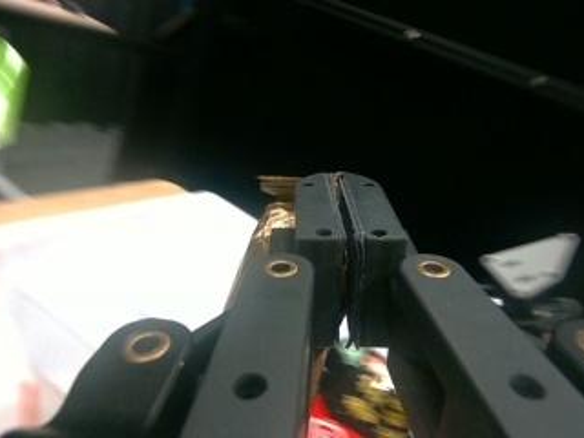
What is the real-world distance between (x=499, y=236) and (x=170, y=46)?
1189mm

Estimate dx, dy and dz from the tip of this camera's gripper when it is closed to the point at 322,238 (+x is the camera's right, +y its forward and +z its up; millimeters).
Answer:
(-8, -26, -2)

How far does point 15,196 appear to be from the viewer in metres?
1.527

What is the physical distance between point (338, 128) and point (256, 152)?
327 millimetres

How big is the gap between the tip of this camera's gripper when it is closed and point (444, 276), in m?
0.041

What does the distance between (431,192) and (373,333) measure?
108.4 centimetres

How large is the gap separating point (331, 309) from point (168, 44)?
1.466 meters

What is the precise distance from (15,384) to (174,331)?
0.252 metres

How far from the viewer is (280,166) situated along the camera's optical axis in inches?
54.02

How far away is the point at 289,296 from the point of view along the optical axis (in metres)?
0.069

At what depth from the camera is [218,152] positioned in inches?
59.02

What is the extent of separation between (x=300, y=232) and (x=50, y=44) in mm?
2427

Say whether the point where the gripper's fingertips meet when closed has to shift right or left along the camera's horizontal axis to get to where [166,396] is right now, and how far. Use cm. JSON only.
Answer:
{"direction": "left", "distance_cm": 3.1}

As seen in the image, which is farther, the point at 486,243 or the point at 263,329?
the point at 486,243

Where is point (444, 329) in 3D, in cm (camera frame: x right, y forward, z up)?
(2.4, 6.0, -1.7)

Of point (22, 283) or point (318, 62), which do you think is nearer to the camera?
point (22, 283)

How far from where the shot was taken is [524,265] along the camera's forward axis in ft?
1.165

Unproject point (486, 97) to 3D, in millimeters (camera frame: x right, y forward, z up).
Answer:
(501, 997, 313)

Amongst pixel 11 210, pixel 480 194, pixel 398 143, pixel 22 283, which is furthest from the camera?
pixel 398 143

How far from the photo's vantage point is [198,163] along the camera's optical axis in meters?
1.551

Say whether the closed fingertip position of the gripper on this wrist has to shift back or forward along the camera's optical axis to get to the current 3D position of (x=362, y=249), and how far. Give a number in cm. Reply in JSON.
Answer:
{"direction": "back", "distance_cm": 2.6}

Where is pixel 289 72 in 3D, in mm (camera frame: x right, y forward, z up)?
(-8, 1298, 481)

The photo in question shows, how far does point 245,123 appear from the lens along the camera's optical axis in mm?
1418

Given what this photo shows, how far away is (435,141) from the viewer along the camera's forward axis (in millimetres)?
1079

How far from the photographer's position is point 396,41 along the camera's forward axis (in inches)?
43.47

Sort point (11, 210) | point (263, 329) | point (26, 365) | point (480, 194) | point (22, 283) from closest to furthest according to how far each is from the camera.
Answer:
point (263, 329) < point (26, 365) < point (22, 283) < point (11, 210) < point (480, 194)
